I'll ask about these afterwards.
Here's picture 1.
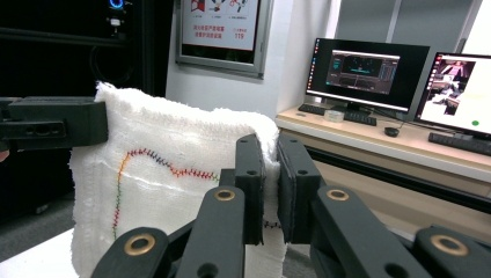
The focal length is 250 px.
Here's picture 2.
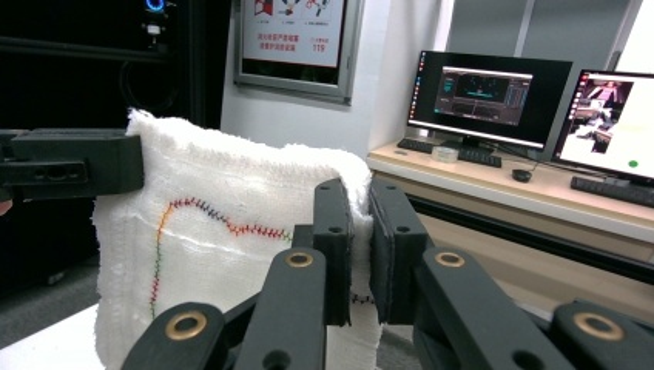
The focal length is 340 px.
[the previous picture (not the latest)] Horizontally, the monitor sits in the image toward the right.
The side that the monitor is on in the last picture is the right.
